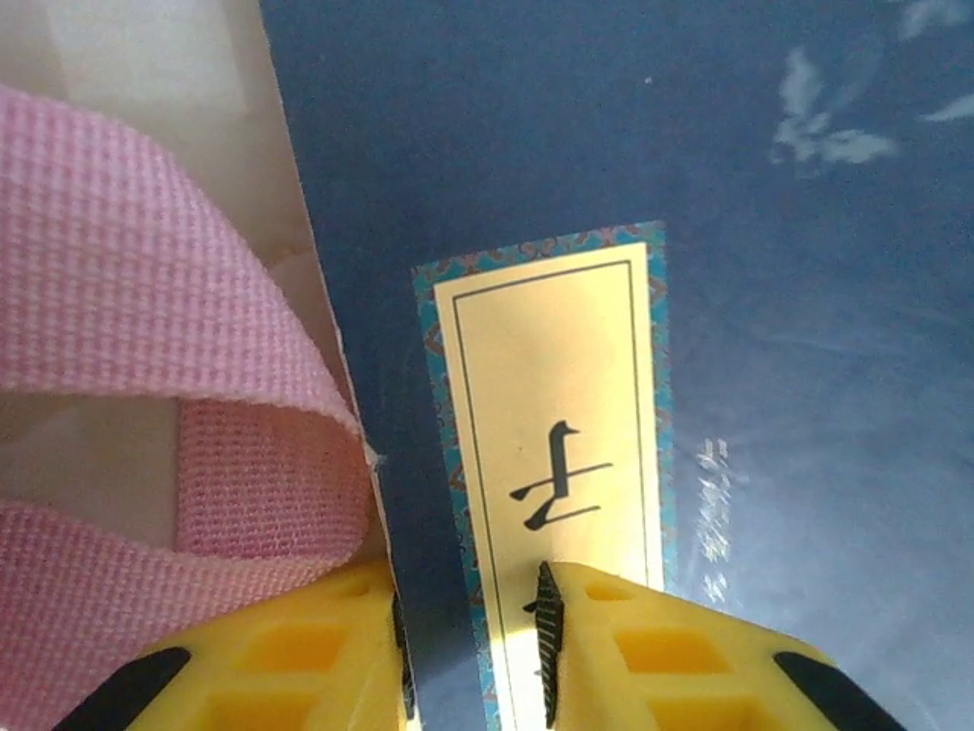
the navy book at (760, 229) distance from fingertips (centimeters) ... 7.5
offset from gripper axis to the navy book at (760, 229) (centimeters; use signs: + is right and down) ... [4.7, -4.9]
